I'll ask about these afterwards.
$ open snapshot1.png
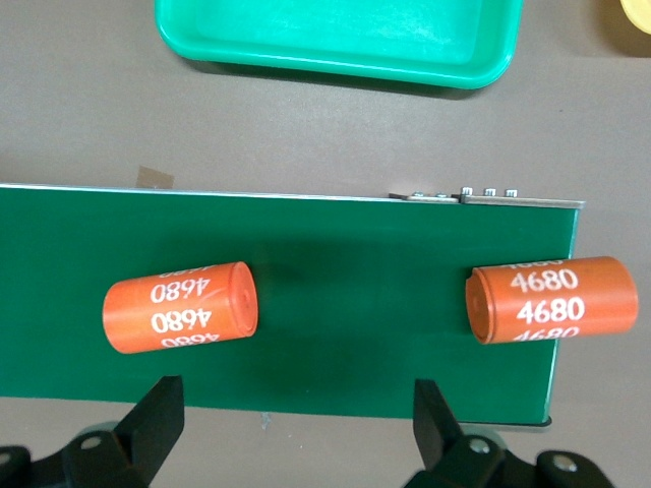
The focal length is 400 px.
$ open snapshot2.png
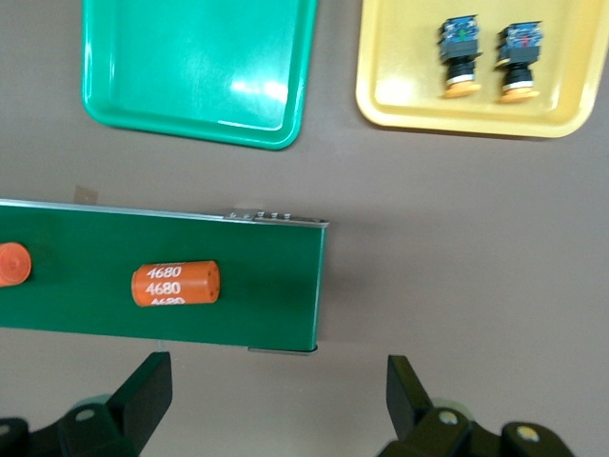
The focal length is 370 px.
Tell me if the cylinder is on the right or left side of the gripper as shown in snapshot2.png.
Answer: left
